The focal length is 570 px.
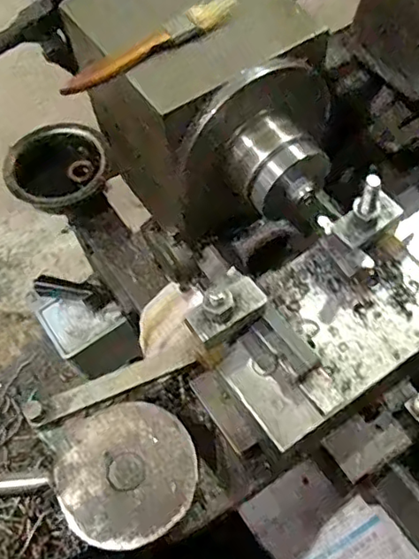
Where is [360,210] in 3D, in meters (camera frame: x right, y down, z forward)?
(0.107, -0.049, 0.403)

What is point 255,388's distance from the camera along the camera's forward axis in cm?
40.0

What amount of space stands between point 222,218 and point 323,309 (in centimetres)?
17.4

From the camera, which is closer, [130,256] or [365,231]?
[365,231]

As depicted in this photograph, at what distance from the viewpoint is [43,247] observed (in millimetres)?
1635

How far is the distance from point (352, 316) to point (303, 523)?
22.1 cm

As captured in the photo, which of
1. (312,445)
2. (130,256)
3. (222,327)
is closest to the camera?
(222,327)

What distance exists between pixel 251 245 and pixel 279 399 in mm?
233

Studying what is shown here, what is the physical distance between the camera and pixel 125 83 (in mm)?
554

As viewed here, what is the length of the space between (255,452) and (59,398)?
0.15m

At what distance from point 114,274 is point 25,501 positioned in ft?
2.50

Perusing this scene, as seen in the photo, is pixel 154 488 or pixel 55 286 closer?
pixel 154 488

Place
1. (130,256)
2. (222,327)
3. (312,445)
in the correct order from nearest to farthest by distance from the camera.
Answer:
(222,327), (312,445), (130,256)

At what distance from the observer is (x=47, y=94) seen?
184.2 centimetres

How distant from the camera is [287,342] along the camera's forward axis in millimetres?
398

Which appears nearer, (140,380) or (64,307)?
(140,380)

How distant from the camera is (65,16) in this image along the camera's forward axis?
50.7cm

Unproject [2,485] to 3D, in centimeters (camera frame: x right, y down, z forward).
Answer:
(-15.2, 15.0, 41.8)

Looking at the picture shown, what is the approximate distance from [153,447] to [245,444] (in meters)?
0.07

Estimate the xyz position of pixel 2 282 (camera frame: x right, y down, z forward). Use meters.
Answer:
(-0.567, 0.009, 1.563)

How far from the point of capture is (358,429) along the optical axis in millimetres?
433

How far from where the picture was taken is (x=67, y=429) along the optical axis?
42.9cm

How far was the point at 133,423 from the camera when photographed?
1.376 ft
